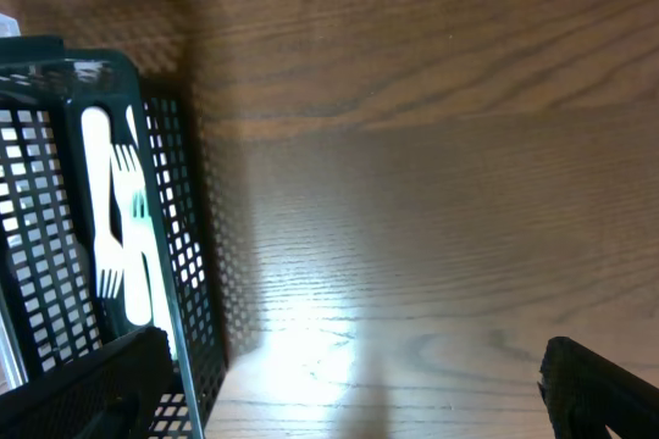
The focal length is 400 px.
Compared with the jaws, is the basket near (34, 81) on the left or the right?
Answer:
left
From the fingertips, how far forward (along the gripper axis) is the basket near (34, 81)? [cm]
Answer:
20.1
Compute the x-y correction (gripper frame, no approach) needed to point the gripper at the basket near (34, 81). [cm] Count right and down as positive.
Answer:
[-21.2, -4.6]
